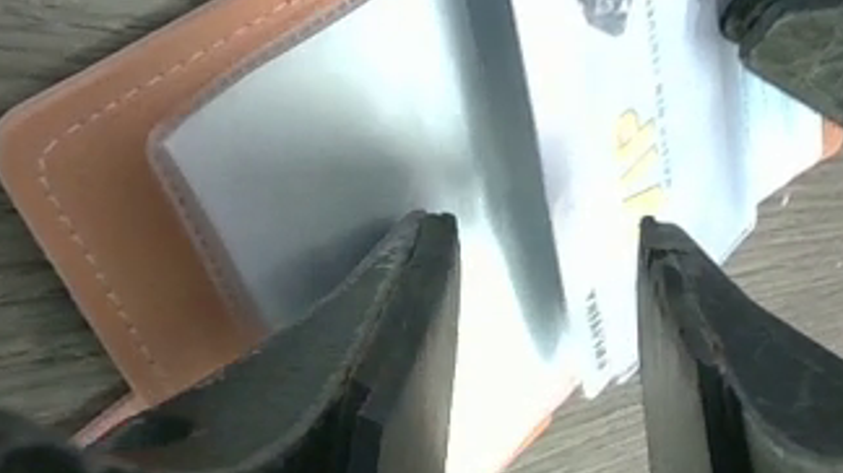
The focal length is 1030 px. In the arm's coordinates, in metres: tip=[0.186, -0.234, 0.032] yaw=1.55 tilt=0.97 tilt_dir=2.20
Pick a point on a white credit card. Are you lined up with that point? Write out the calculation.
White credit card: at (630, 68)
Going straight down, the gripper lands at: (463, 212)
Gap right in the image ~ 0.033 m
Gap up in the image ~ 0.018 m
Image right, in the arm's axes = (cos(yaw), sin(yaw)) = (cos(1.55), sin(1.55)) = (0.021, 1.000)
Image up, in the arm's axes = (-sin(yaw), cos(yaw)) = (-1.000, 0.021)
Move = gap right * image right + gap up * image up = 0.033 * (0.021, 1.000) + 0.018 * (-1.000, 0.021) = (-0.017, 0.033) m
Target = tip + move = (0.186, -0.234) + (-0.017, 0.033) = (0.169, -0.201) m
Length of the move = sqrt((-0.017)**2 + 0.033**2) = 0.037 m
Lined up (within 0.02 m)? 0.037 >= 0.02, so no
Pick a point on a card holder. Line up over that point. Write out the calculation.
Card holder: at (144, 276)
Going straight down, the gripper lands at: (463, 212)
Gap right in the image ~ -0.050 m
Gap up in the image ~ 0.009 m, ignoring height (the point only appears below the landing spot because of the viewpoint)
Image right, in the arm's axes = (cos(yaw), sin(yaw)) = (cos(1.55), sin(1.55)) = (0.021, 1.000)
Image up, in the arm's axes = (-sin(yaw), cos(yaw)) = (-1.000, 0.021)
Move = gap right * image right + gap up * image up = -0.050 * (0.021, 1.000) + 0.009 * (-1.000, 0.021) = (-0.010, -0.050) m
Target = tip + move = (0.186, -0.234) + (-0.010, -0.050) = (0.176, -0.284) m
Length of the move = sqrt((-0.010)**2 + (-0.050)**2) = 0.051 m
Already lined up (within 0.02 m)? 0.051 >= 0.02, so no
